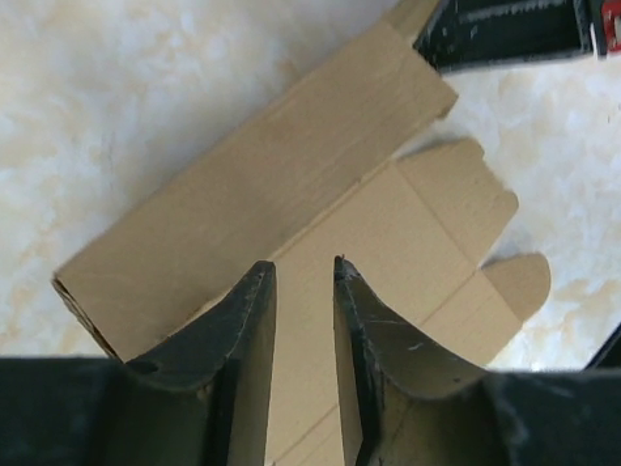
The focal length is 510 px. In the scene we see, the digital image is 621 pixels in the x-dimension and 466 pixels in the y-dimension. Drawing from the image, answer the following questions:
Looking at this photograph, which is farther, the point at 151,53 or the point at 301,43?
the point at 301,43

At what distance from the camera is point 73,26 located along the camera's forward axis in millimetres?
275

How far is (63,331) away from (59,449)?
0.903 ft

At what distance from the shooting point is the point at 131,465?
0.120 feet

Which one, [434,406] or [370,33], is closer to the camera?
[434,406]

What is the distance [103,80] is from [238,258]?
15.2cm

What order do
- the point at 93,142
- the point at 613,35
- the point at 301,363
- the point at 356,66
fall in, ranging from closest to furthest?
the point at 613,35, the point at 356,66, the point at 93,142, the point at 301,363

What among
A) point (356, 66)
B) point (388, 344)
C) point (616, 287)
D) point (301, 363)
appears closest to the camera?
point (388, 344)

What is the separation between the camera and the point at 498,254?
33.8 cm

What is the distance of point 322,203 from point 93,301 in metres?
0.10

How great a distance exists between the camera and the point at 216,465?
0.06 meters

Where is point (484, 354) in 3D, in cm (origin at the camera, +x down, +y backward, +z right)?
(7.7, -33.2, 11.1)

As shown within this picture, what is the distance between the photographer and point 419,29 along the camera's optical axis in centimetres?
22.7

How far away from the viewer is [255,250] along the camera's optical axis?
0.20m

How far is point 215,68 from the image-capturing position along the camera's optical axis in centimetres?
29.4

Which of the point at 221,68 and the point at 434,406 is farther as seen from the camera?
the point at 221,68

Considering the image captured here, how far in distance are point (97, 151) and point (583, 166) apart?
316 millimetres

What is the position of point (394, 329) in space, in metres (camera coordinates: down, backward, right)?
(0.018, -0.095, 0.015)

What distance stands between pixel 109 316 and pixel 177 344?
0.388 ft

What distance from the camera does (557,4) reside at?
19.5 centimetres

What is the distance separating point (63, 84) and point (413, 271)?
0.23 meters

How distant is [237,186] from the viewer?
205 mm

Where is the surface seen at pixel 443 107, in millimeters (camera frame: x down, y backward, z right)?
(-55, -222, 58)
